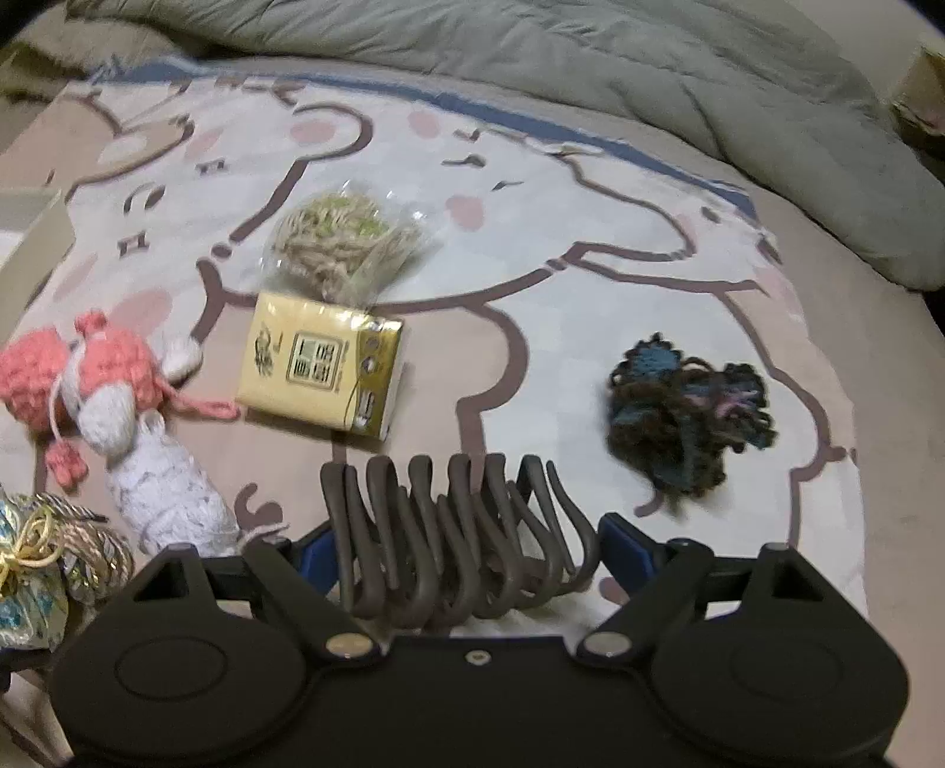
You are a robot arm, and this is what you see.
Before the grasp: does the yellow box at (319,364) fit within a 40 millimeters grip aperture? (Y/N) N
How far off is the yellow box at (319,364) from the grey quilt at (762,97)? 787 millimeters
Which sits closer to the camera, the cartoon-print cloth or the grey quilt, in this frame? the cartoon-print cloth
